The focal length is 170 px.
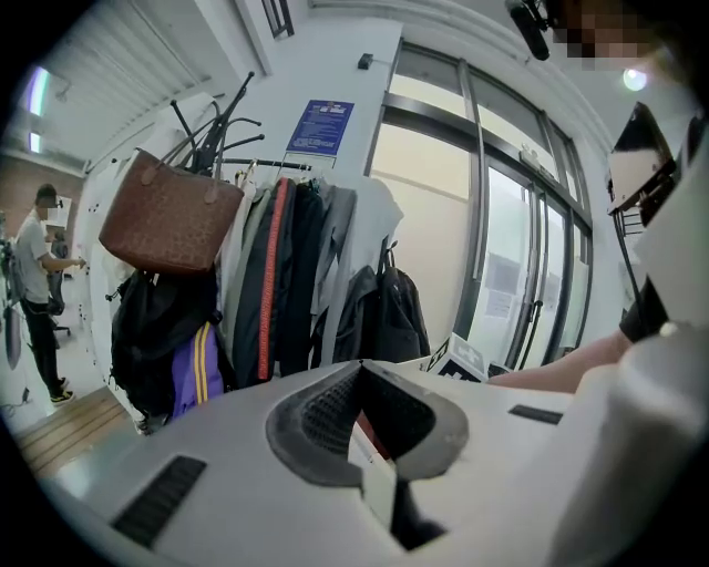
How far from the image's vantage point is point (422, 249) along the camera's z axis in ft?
3.839

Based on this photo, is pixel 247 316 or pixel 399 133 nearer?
pixel 247 316

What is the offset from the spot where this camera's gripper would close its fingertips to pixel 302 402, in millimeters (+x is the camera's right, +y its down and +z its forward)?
(-29, -6, -55)

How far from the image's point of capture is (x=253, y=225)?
0.447m

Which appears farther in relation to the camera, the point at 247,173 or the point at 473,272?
the point at 473,272

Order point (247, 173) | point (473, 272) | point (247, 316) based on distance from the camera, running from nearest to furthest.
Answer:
point (247, 316) → point (247, 173) → point (473, 272)

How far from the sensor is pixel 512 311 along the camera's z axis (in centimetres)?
121.0

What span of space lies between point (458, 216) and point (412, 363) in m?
1.259

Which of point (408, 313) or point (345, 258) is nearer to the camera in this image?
point (345, 258)

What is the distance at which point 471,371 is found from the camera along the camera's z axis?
0.537 ft

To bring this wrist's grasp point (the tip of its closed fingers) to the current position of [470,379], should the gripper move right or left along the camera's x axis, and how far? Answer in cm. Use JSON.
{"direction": "right", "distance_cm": 12.8}

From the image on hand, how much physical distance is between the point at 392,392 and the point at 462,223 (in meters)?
1.472

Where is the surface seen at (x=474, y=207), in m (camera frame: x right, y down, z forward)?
(0.940, -0.584, 1.128)

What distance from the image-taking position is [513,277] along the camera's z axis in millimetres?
1192

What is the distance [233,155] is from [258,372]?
3.928ft

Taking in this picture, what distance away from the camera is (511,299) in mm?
1201

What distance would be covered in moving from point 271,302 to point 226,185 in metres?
0.369

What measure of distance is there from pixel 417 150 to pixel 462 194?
534 mm

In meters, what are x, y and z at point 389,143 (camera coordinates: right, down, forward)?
(0.260, -1.133, 1.149)

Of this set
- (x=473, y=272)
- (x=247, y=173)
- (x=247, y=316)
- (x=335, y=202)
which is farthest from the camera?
(x=473, y=272)

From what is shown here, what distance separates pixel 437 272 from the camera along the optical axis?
1.179 meters

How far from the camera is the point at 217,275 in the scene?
0.428m

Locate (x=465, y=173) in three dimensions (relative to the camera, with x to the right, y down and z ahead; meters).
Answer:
(0.952, -0.944, 1.180)

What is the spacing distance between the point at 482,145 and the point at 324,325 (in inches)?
74.05

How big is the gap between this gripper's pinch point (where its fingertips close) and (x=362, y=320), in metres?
0.491

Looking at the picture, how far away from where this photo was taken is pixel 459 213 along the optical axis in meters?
1.178

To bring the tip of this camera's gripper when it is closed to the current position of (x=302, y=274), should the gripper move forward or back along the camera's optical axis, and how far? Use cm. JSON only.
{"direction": "forward", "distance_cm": 38.5}
